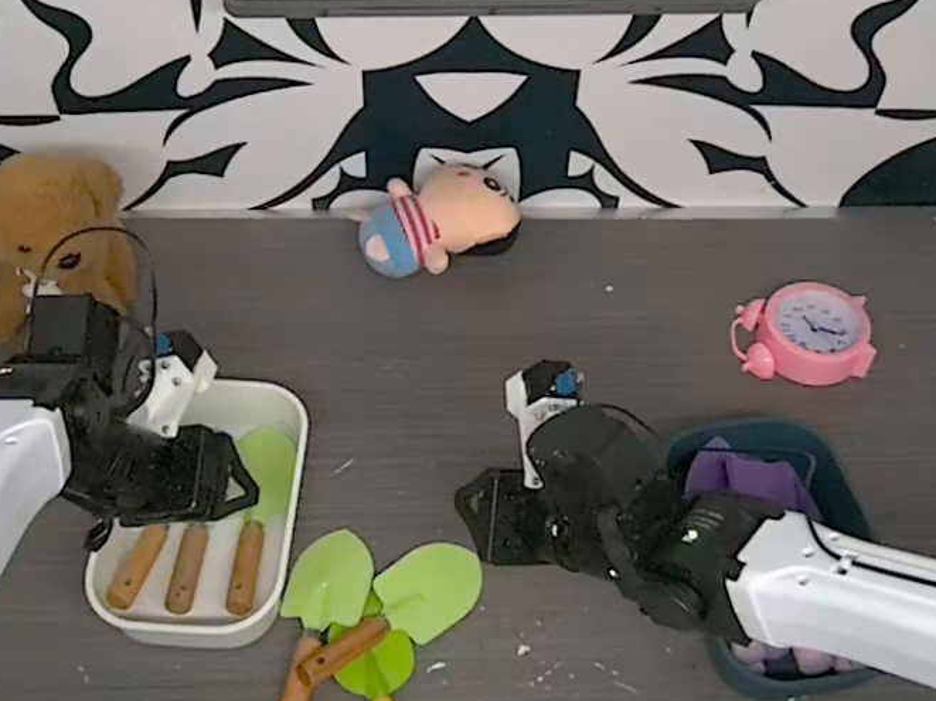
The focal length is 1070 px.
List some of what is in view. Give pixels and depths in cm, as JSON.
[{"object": "pink alarm clock", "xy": [806, 330], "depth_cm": 109.7}, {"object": "small plush doll", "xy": [462, 208], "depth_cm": 113.4}, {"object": "teal storage box", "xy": [837, 497], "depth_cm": 95.8}]
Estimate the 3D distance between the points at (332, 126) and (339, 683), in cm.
59.3
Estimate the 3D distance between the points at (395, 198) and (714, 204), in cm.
39.4
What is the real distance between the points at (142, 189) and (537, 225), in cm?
46.1
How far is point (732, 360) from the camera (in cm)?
110.7
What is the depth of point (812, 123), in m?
1.19
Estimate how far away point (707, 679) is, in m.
0.90
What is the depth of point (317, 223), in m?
1.25
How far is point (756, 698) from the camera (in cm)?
88.3
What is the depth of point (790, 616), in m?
0.57
